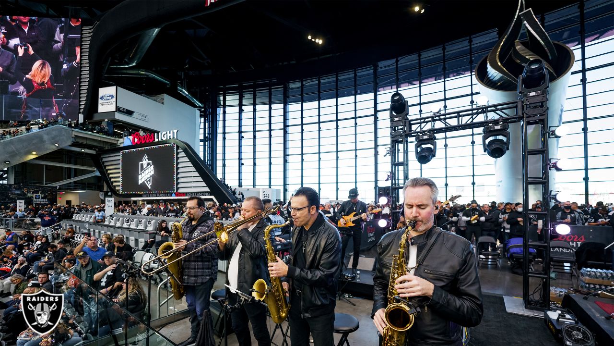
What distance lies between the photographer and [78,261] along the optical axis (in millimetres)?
4723

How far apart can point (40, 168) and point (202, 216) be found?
26627 mm

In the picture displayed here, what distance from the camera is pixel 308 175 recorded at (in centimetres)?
1831

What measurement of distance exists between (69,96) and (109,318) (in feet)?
73.9

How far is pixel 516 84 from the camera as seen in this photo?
6.82 m

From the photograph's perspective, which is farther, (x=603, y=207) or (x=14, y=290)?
(x=603, y=207)

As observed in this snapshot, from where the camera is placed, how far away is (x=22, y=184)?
19.0 m

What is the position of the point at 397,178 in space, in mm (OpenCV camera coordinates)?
(1939, 118, 6184)

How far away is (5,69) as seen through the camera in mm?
19438

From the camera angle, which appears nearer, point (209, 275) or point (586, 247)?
point (209, 275)

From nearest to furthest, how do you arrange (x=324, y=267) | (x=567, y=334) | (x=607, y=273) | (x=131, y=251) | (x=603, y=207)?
(x=324, y=267) → (x=567, y=334) → (x=607, y=273) → (x=131, y=251) → (x=603, y=207)

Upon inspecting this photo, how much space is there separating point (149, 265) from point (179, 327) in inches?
38.4

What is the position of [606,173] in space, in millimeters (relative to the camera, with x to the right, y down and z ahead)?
(10820, 26, 10430)

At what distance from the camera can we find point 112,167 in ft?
59.3

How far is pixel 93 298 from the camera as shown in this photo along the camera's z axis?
3.17 meters

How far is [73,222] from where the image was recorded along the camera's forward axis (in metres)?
13.4

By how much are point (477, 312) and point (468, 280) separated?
156mm

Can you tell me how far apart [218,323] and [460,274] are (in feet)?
10.2

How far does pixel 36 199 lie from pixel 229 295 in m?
25.0

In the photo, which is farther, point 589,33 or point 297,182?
point 297,182

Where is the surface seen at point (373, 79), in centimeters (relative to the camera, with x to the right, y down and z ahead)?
(386, -537, 1661)

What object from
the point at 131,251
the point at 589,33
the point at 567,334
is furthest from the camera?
the point at 589,33

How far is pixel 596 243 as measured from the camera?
5.87 meters
